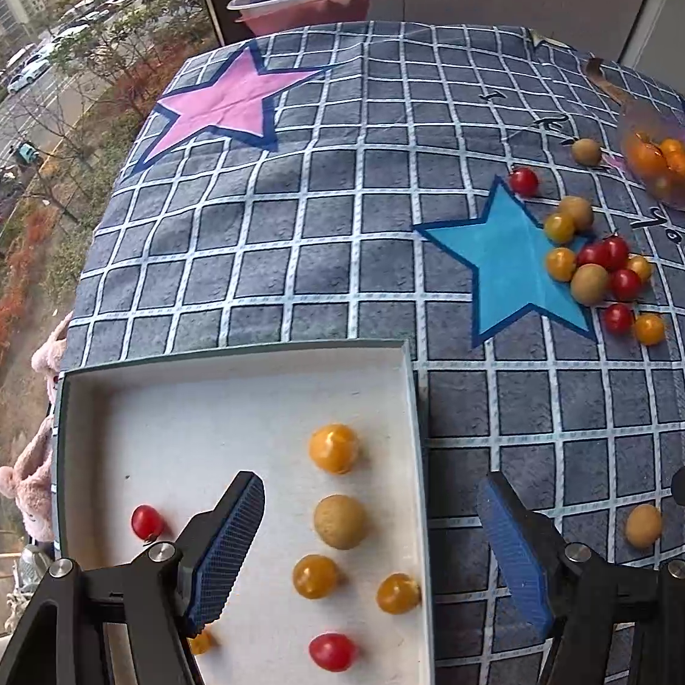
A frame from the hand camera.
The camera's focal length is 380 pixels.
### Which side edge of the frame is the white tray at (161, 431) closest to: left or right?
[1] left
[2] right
[1] left

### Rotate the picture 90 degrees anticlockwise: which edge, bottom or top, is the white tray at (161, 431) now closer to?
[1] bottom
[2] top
[1] bottom

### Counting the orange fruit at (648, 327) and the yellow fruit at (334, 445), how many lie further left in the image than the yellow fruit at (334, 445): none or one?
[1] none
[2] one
[1] none

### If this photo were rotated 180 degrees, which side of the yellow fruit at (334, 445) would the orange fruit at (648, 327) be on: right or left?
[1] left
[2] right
[1] left

